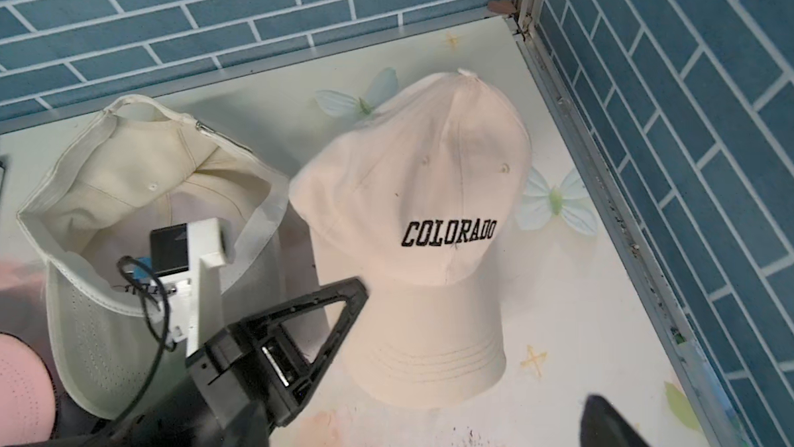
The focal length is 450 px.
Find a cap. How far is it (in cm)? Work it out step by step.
Pixel: (408, 191)
Opposite edges: (319, 277), (508, 219)
Size in pixels = sqrt((508 - 319)**2 + (277 - 219)**2) = 198 px
Physical size ~ 14.1 cm
Depth = focal length * physical size / size in pixels = 450 * 14.1 / 198 = 32.0 cm
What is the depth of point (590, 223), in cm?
48.4
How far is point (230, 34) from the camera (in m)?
0.57
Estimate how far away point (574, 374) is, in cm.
41.5
